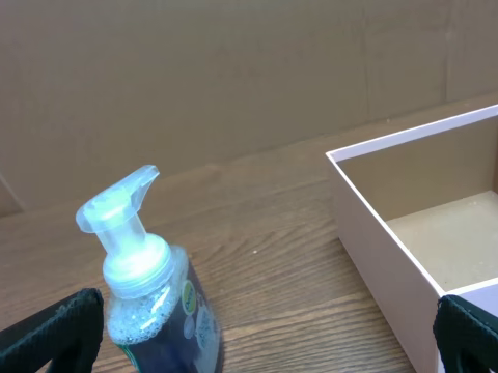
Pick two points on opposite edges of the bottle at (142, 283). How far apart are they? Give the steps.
Actual span ≈ 5.5 cm
Endpoints: (111, 296), (191, 265)
Apparent span = sqrt((191 - 111)^2 + (296 - 265)^2) = 86 px
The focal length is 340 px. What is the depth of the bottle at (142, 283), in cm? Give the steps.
Depth = focal length * actual span / apparent span = 340 * 5.5 / 86 = 21.7 cm
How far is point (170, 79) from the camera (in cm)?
54.4
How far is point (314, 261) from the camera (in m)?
0.346
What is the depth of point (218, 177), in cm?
56.6
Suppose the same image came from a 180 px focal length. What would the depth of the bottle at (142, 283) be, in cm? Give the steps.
Depth = focal length * actual span / apparent span = 180 * 5.5 / 86 = 11.5 cm
